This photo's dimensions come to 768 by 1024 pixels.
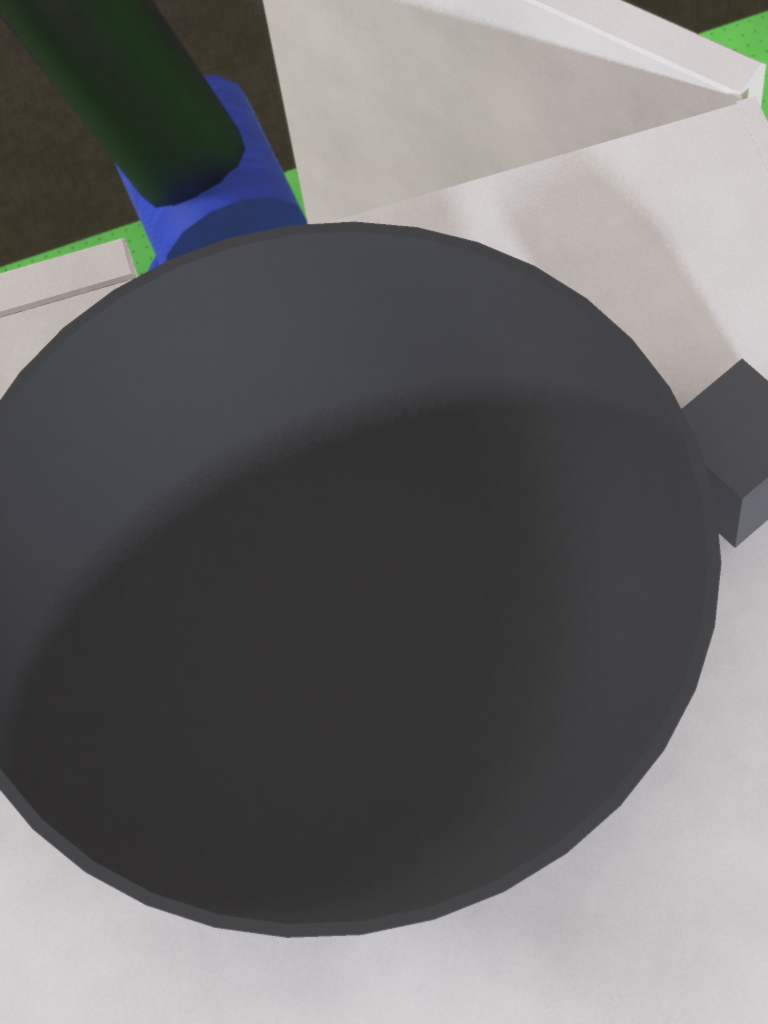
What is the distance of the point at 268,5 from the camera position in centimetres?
71.4

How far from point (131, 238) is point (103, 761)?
0.878 metres

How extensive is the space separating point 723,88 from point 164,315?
0.180 meters

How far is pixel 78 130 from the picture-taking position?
1.654 m

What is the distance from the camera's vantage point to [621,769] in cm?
47.3

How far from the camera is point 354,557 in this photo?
0.546 meters

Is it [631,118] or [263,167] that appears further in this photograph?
[263,167]

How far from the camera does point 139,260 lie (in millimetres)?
1343

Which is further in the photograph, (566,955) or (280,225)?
(280,225)

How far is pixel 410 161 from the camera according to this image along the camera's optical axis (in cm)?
74.5

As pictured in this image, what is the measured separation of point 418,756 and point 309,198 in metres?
0.344

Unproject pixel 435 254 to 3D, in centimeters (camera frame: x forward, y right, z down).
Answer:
(53.4, 1.3, -6.4)

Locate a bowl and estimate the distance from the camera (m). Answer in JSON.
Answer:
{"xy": [342, 579], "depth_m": 0.544}

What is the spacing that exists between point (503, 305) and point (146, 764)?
14.3 cm

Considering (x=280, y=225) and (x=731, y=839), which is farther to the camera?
(x=280, y=225)

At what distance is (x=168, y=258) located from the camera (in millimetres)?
1162

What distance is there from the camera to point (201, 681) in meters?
0.534

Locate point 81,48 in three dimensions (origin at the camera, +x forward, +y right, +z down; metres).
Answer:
(1.018, -0.144, -0.220)
